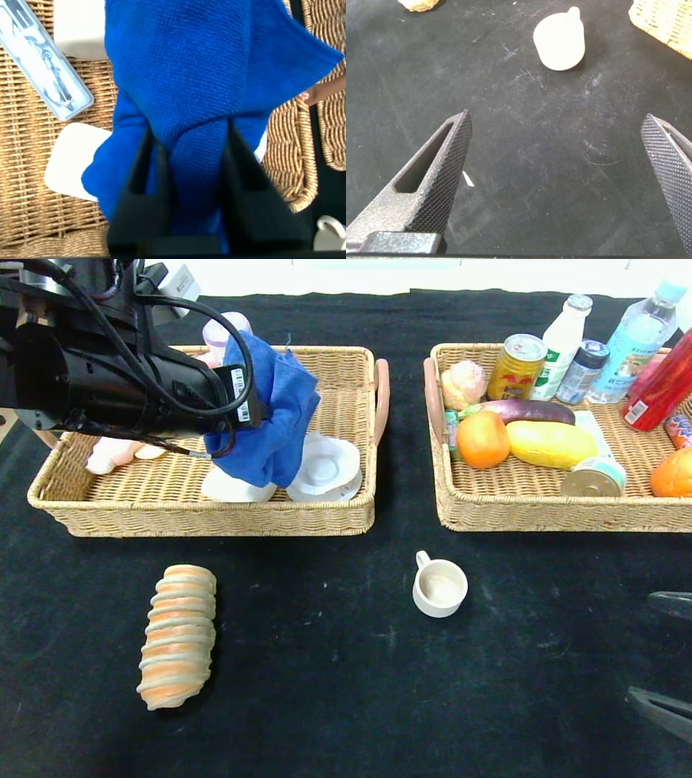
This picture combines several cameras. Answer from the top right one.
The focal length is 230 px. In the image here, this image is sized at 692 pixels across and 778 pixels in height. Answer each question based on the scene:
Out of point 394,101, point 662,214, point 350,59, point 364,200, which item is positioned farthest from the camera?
point 350,59

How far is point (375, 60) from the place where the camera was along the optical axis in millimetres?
396

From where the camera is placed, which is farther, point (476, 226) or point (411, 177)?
point (476, 226)

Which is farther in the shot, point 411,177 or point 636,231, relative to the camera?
point 636,231

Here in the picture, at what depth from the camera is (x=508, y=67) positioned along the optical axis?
30.7 centimetres

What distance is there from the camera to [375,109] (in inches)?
13.89

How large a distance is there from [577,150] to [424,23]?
1.081ft

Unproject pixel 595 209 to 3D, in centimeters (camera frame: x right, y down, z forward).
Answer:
(7.2, 7.5, 21.1)

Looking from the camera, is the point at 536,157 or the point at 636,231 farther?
the point at 536,157

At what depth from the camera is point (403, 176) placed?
0.092 m

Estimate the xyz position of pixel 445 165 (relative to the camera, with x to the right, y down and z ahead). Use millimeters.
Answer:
(-30, 15, 99)

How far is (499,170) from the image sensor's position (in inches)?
10.14

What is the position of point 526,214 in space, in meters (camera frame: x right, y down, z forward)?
(0.008, 0.084, 0.230)

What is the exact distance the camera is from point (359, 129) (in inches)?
13.69

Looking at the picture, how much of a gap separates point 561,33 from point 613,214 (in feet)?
0.629

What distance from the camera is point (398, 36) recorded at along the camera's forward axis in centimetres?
40.2

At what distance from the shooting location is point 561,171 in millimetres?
235

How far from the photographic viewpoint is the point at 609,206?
20.8cm

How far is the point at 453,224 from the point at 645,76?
0.261 m

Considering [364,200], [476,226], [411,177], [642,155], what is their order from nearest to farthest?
[411,177] → [642,155] → [476,226] → [364,200]

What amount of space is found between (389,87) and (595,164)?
12.39 inches

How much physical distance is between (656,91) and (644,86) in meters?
0.013

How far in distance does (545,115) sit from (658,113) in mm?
117
